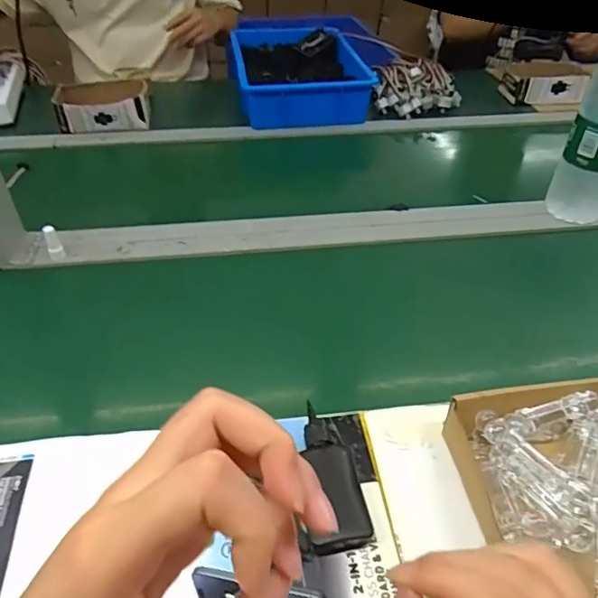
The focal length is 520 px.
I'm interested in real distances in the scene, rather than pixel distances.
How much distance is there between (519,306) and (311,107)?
0.571 meters

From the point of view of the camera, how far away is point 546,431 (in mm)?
521

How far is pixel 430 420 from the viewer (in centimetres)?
54.4

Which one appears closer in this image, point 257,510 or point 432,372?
point 257,510

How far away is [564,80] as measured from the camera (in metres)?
1.158

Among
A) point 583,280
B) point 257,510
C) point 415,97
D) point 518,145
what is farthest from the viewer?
point 518,145

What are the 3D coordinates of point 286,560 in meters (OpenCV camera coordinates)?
(-0.004, 0.090, 0.179)

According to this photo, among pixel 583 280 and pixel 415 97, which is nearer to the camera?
pixel 583 280

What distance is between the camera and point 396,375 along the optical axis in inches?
42.55

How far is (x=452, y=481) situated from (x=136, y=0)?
135.6cm

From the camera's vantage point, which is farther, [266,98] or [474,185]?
[474,185]

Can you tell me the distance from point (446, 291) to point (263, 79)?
626 mm

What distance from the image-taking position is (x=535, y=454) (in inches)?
18.06

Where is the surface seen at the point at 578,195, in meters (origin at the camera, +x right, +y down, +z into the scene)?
(0.435, -0.161, 0.809)

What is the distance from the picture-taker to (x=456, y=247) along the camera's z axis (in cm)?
95.6

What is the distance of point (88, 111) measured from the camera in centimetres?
100.0

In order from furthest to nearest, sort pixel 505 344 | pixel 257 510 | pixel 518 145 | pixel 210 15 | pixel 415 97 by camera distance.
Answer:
pixel 518 145, pixel 210 15, pixel 415 97, pixel 505 344, pixel 257 510

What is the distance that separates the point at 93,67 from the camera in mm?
1409

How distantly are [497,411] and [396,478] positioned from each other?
4.67 inches

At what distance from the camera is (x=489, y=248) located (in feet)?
3.068

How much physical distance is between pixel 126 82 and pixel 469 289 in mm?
852

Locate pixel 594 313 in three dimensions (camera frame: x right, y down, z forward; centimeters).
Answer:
(53.2, 2.5, 93.3)

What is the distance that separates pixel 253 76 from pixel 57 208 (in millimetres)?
512
